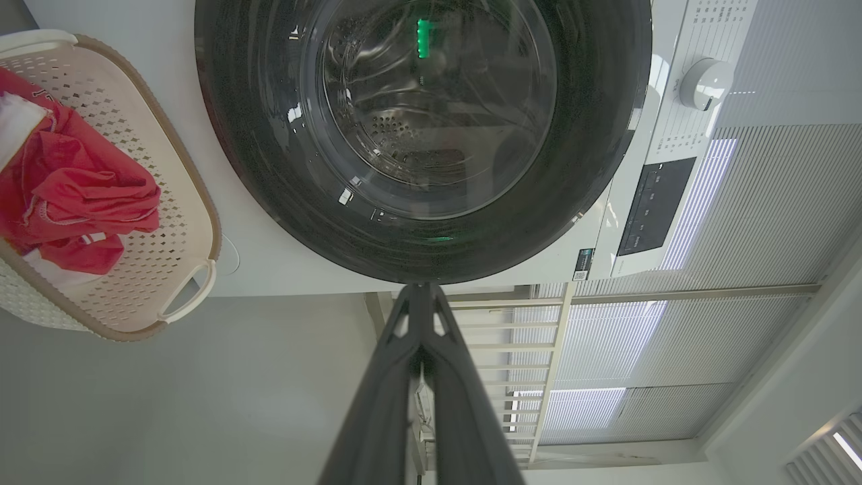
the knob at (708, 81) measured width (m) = 0.06
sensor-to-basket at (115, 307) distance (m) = 0.40
